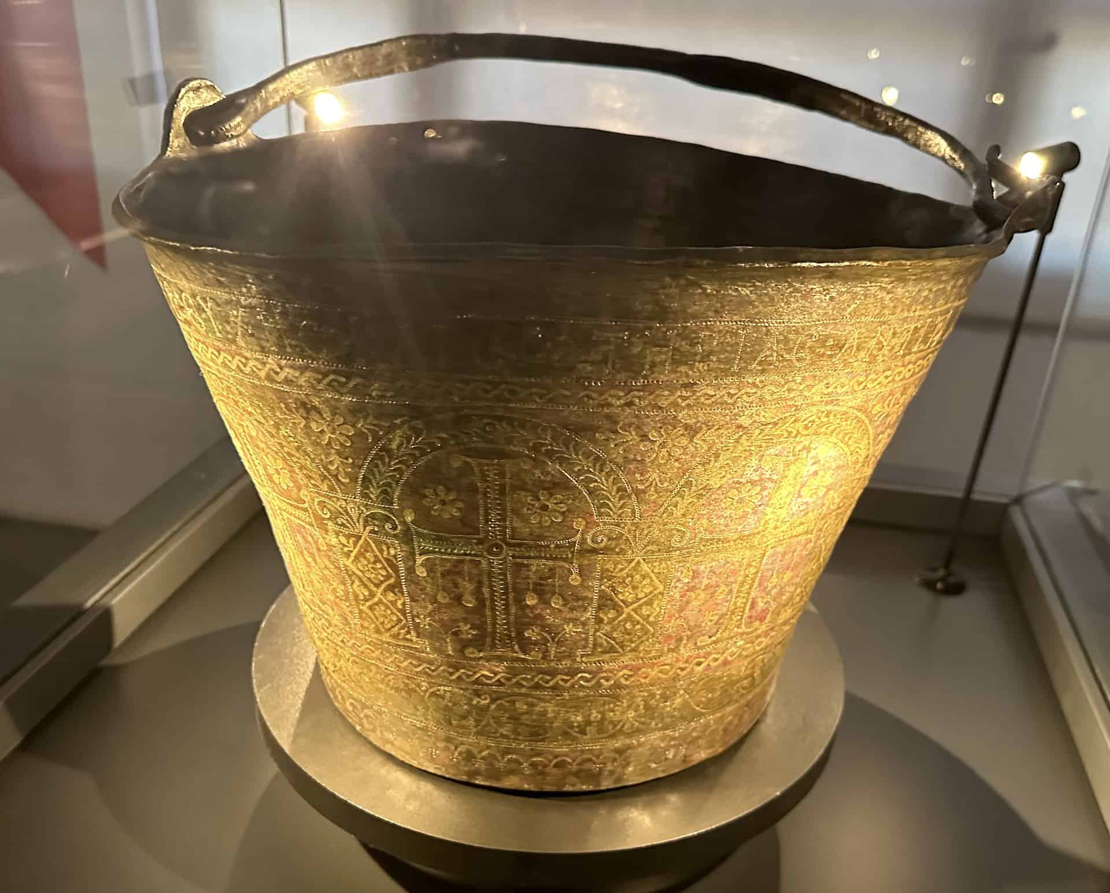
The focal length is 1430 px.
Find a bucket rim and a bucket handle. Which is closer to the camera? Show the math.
Bucket rim: at (532, 252), depth ≈ 34.4 cm
Bucket handle: at (587, 54), depth ≈ 50.5 cm
Depths: 34.4 < 50.5
Closer: bucket rim
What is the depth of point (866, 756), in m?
0.564
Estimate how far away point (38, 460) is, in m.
0.596
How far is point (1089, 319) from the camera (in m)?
0.694
